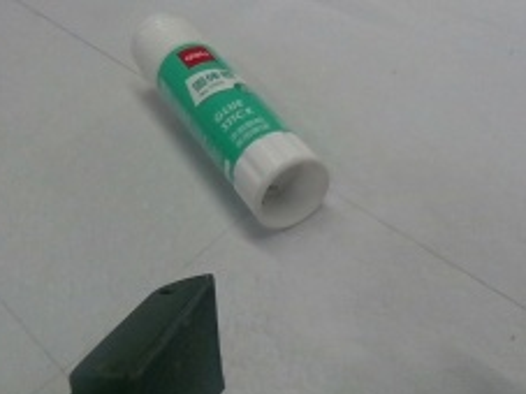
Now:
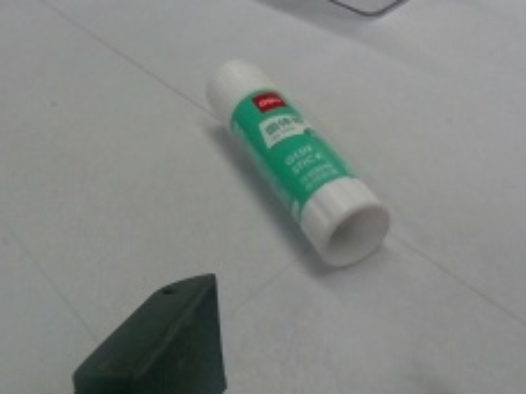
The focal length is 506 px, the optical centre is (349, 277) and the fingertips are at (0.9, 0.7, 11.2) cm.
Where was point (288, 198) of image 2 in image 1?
[219, 157]
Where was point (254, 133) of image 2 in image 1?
[181, 90]
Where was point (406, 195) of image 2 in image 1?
[349, 151]
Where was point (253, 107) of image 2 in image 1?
[179, 62]
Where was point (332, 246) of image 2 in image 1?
[269, 207]
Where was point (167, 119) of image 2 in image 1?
[93, 82]
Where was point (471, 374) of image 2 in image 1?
[419, 332]
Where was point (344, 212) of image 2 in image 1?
[276, 167]
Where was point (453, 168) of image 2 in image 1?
[397, 120]
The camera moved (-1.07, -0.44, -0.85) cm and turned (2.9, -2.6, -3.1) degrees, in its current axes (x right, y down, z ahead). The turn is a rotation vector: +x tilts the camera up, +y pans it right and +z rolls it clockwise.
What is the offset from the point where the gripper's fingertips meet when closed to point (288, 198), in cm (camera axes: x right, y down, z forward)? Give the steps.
Same point in image 1: (219, 157)
Lens distortion: small
Corrected for the turn = (219, 157) rotated by (-2.9, 2.6, 3.1) degrees = (250, 179)
Shift in x = 250 - 288 = -38 px
Pixels from centre = 250 - 349 = -99 px
Depth = (focal length * move right - pixels from centre * move ahead) / shift = (506 * (-1.07) - (-99) * (-0.85)) / (-38) = (-541.42 - 84.15) / (-38) = -625.57 / (-38) = 16.5 cm
Right of the camera = (x - centre x) * depth / focal length = (288 - 349) * 16.5 / 506 = -2.0 cm
Down from the camera = (y - centre y) * depth / focal length = (198 - 277) * 16.5 / 506 = -2.6 cm
Offset = (right, down, depth) - fingertips = (-2.0, -2.6, 16.5) - (0.9, 0.7, 11.2) = (-2.9, -3.3, 5.3) cm
Is that point where the fingertips would close? no
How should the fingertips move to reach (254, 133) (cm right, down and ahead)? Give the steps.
Same point in image 1: (181, 90)
Lens distortion: small
Corrected for the turn = (181, 90) rotated by (-2.9, 2.6, 3.1) degrees = (218, 113)
Shift in x = 218 - 254 = -36 px
Pixels from centre = 218 - 349 = -131 px
Depth = (focal length * move right - pixels from centre * move ahead) / shift = (506 * (-1.07) - (-131) * (-0.85)) / (-36) = (-541.42 - 111.35) / (-36) = -652.77 / (-36) = 18.1 cm
Right of the camera = (x - centre x) * depth / focal length = (254 - 349) * 18.1 / 506 = -3.4 cm
Down from the camera = (y - centre y) * depth / focal length = (133 - 277) * 18.1 / 506 = -5.2 cm
Offset = (right, down, depth) - fingertips = (-3.4, -5.2, 18.1) - (0.9, 0.7, 11.2) = (-4.3, -5.9, 6.9) cm
Is that point where the fingertips would close? no
